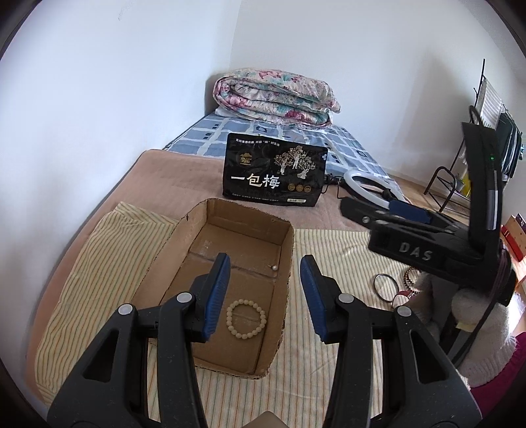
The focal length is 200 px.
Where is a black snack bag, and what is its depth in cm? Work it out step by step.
Pixel: (274, 170)
Endpoints: (274, 204), (281, 140)
Size in pixels = √((281 − 274)² + (204 − 140)²) = 64 px
Real size ≈ 15.1 cm
Depth = focal length × real size / size in pixels = 200 × 15.1 / 64 = 47.2 cm
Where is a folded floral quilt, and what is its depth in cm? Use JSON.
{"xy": [276, 97], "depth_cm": 103.7}
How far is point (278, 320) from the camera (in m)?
0.22
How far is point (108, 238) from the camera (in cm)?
30.0
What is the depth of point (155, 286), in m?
0.23
